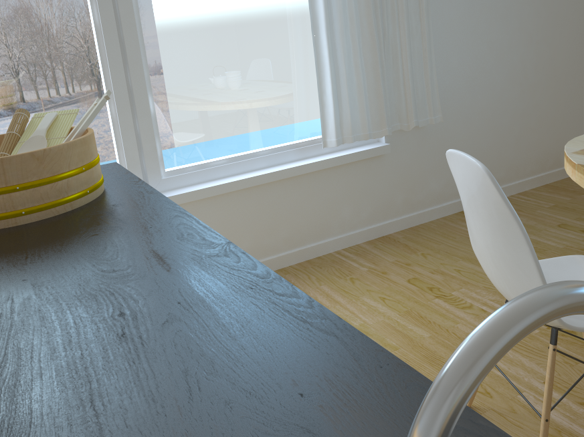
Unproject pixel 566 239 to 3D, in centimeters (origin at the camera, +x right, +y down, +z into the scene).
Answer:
(145, 11, 317)

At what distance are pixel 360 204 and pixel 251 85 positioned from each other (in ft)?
3.06

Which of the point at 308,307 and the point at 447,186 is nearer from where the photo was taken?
the point at 308,307

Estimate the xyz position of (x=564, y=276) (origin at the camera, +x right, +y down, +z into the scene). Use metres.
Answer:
(0.81, 0.17, 1.79)

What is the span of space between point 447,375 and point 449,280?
2739 millimetres

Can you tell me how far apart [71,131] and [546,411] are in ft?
4.57

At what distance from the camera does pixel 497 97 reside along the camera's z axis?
3691mm

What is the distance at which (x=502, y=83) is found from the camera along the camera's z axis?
3.69m

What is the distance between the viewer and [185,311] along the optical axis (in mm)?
728

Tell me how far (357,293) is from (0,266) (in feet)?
6.79

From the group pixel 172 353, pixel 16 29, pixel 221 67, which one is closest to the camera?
pixel 172 353

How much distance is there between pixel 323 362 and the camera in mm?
594

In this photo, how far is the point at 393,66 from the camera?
316 centimetres

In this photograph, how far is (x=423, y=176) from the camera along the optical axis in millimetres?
3548

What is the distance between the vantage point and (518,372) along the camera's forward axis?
2.14m

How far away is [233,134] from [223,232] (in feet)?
1.65

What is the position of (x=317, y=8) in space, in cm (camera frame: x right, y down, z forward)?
(13, -106, 290)

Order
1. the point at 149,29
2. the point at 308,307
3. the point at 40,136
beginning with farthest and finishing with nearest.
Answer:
the point at 149,29, the point at 40,136, the point at 308,307

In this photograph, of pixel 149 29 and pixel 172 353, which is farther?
pixel 149 29

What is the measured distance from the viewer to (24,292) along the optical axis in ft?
2.74

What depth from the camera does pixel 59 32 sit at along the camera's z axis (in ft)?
8.16

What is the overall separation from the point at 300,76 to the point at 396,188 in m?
0.89

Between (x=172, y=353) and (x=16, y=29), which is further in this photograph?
(x=16, y=29)
